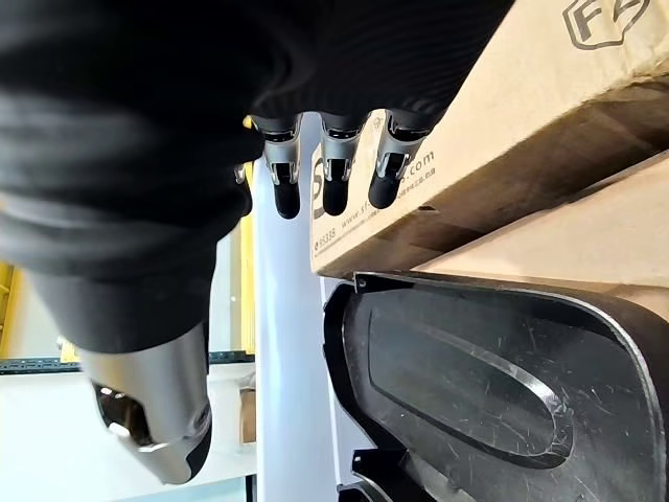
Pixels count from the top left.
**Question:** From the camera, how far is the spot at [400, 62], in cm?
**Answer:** I'd estimate 7.2 centimeters.

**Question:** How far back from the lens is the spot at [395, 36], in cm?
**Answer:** Looks like 6.4 centimeters.

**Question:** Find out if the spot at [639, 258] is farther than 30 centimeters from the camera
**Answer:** No

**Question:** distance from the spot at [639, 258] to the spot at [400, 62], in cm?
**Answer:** About 16.6 centimeters apart.

